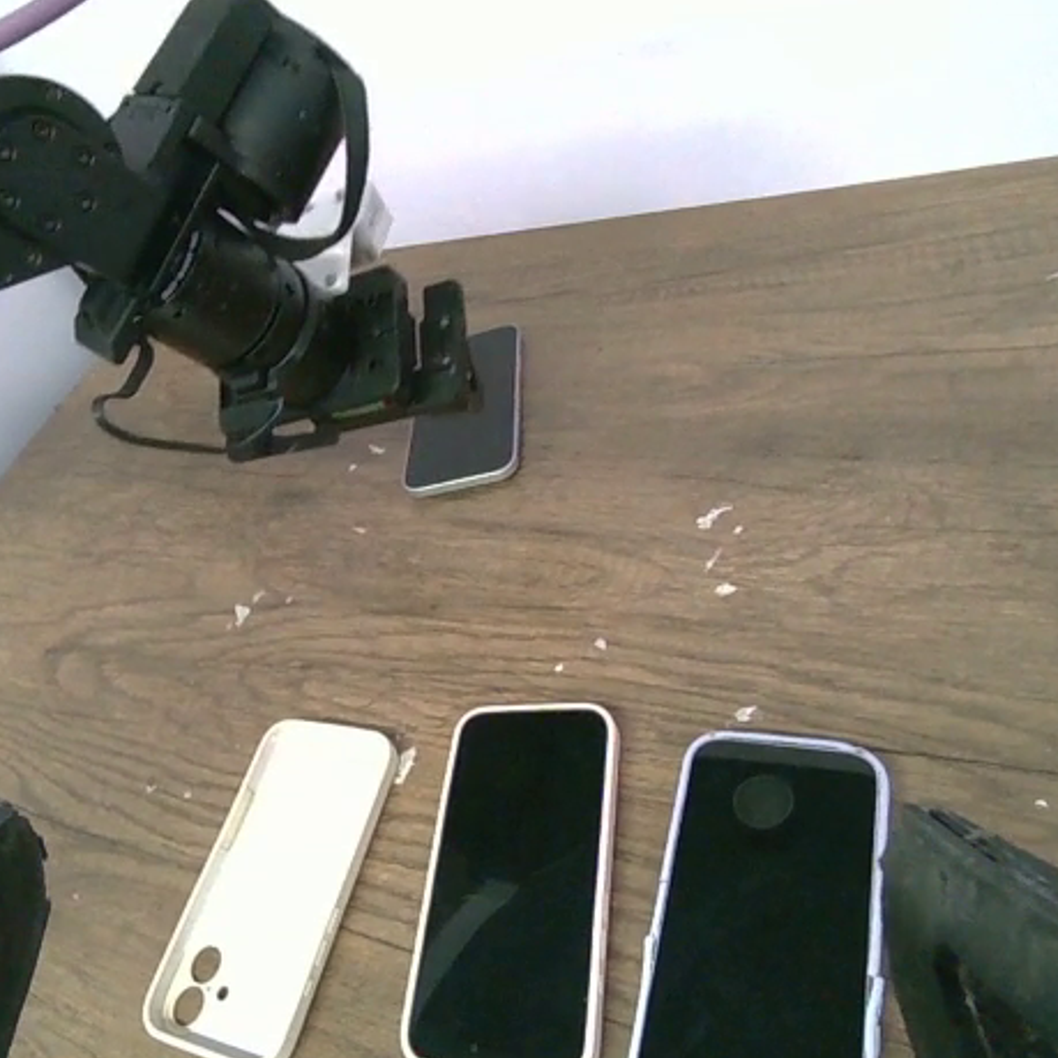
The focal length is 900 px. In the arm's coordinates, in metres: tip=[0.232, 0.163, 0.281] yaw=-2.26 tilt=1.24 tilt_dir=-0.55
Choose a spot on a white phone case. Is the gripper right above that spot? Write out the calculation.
White phone case: at (736, 736)
Going straight down, the gripper lands: below the image
Gap right in the image ≈ 0.020 m
Gap up in the image ≈ 0.158 m
Image right, in the arm's axes = (cos(yaw), sin(yaw)) = (cos(-2.26), sin(-2.26)) = (-0.636, -0.772)
Image up, in the arm's axes = (-sin(yaw), cos(yaw)) = (0.772, -0.636)
Move = gap right × image right + gap up × image up = 0.020 × (-0.636, -0.772) + 0.158 × (0.772, -0.636) = (0.109, -0.116) m
Target = tip + move = (0.232, 0.163) + (0.109, -0.116) = (0.341, 0.047) m
Length of the move = √(0.109² + (-0.116)²) = 0.159 m
Lined up (within 0.02 m)? 0.159 ≥ 0.02, so no
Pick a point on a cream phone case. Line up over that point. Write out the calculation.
Cream phone case: at (233, 983)
Going straight down, the gripper lands: below the image
Gap right in the image ≈ -0.210 m
Gap up in the image ≈ 0.091 m
Image right, in the arm's axes = (cos(yaw), sin(yaw)) = (cos(-2.26), sin(-2.26)) = (-0.636, -0.772)
Image up, in the arm's axes = (-sin(yaw), cos(yaw)) = (0.772, -0.636)
Move = gap right × image right + gap up × image up = -0.210 × (-0.636, -0.772) + 0.091 × (0.772, -0.636) = (0.204, 0.104) m
Target = tip + move = (0.232, 0.163) + (0.204, 0.104) = (0.436, 0.267) m
Length of the move = √(0.204² + 0.104²) = 0.229 m
Lined up to begin with (within 0.02 m)? 0.229 ≥ 0.02, so no
